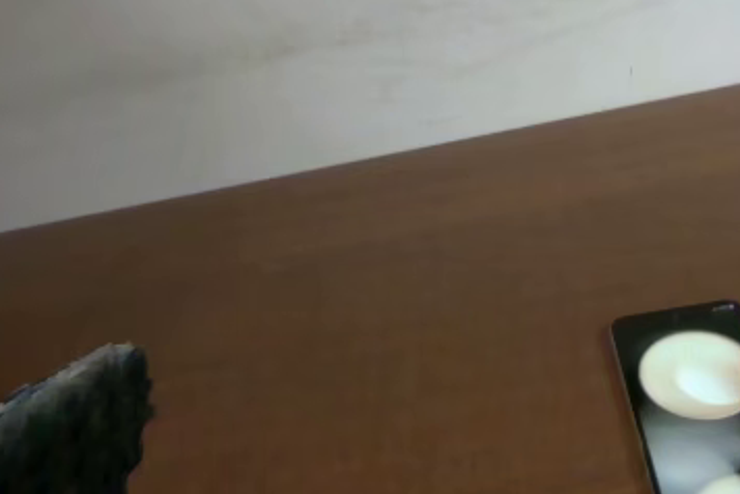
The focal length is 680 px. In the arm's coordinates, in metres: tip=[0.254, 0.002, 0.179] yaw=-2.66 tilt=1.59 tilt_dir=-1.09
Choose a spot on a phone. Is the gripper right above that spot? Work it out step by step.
Phone: at (697, 451)
Where the gripper would land: below the image
Error right in the image ≈ 0.059 m
Error up in the image ≈ 0.138 m
Image right, in the arm's axes = (cos(yaw), sin(yaw)) = (cos(-2.66), sin(-2.66)) = (-0.886, -0.463)
Image up, in the arm's axes = (-sin(yaw), cos(yaw)) = (0.463, -0.886)
Move = error right × image right + error up × image up = 0.059 × (-0.886, -0.463) + 0.138 × (0.463, -0.886) = (0.012, -0.150) m
New position = tip + move = (0.254, 0.002) + (0.012, -0.150) = (0.266, -0.148) m
Length of the move = √(0.012² + (-0.150)²) = 0.150 m
Lined up (within 0.02 m)? 0.150 ≥ 0.02, so no
